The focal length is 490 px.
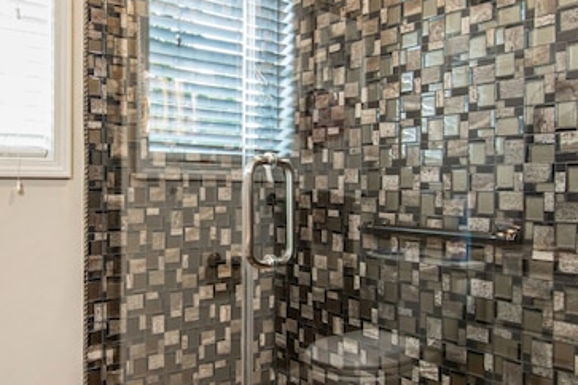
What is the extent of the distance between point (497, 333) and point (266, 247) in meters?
0.76

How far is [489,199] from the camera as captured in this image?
165cm

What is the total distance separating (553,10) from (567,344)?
0.92 m

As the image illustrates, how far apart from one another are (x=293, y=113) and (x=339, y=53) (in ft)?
0.99

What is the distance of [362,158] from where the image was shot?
192cm

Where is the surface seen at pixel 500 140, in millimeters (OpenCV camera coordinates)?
(624, -158, 1621)

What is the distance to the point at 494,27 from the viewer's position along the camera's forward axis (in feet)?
5.35

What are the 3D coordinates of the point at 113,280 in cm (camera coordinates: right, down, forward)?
(-68, 34, 179)

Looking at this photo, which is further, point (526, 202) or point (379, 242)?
point (379, 242)

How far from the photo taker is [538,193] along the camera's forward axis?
5.10 ft

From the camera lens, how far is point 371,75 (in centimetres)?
191

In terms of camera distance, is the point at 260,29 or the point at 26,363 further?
the point at 260,29

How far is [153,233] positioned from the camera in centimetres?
179

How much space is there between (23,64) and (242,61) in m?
0.80

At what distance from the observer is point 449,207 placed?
1.74 metres

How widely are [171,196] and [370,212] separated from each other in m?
0.75

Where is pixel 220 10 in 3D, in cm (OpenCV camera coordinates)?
(-26, -69, 182)

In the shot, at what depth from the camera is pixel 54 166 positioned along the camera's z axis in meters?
1.63

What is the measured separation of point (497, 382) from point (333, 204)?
776 millimetres

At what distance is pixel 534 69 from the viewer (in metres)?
1.55

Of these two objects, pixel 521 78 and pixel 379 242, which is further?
pixel 379 242
